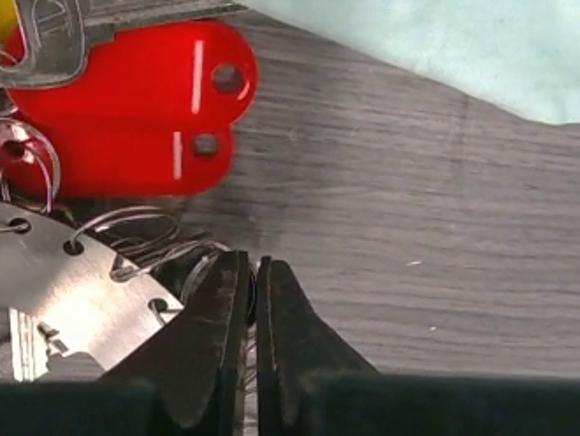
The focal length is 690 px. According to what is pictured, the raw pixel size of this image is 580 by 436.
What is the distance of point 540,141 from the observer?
6.06 inches

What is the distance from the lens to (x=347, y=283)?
169 millimetres

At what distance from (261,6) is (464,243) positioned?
0.08 metres

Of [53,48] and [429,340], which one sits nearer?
[53,48]

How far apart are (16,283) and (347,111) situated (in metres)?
0.08

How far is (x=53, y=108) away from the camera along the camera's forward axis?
13.1 cm

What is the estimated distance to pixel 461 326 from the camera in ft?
0.59

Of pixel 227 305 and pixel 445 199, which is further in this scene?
pixel 445 199

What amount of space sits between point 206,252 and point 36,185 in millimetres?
41

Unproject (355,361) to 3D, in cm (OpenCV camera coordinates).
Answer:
(0.8, 1.8, 9.0)

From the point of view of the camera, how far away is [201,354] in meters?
0.09

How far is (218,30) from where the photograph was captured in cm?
13.0

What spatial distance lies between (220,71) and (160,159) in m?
0.02

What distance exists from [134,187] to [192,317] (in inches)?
1.85

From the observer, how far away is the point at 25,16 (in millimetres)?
119

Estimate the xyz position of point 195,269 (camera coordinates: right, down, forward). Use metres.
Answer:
(-0.022, 0.012, 0.158)

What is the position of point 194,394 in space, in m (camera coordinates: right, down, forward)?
(-0.011, 0.019, 0.076)

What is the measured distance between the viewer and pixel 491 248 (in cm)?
16.8

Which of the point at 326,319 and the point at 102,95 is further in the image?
the point at 326,319

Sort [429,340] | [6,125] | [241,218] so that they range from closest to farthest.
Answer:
1. [6,125]
2. [241,218]
3. [429,340]

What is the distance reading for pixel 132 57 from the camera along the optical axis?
0.13 m

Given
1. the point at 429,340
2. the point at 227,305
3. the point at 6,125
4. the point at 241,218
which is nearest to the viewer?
the point at 227,305
